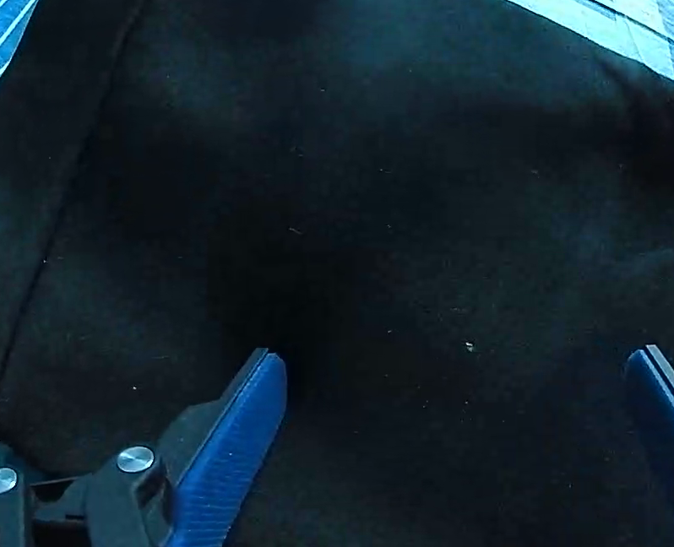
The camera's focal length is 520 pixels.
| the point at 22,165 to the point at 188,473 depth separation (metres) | 0.045 |
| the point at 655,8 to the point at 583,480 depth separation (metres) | 0.120 |
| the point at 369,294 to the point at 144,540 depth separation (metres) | 0.072 |
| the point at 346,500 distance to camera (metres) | 0.118 |
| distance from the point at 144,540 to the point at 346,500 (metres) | 0.064 |
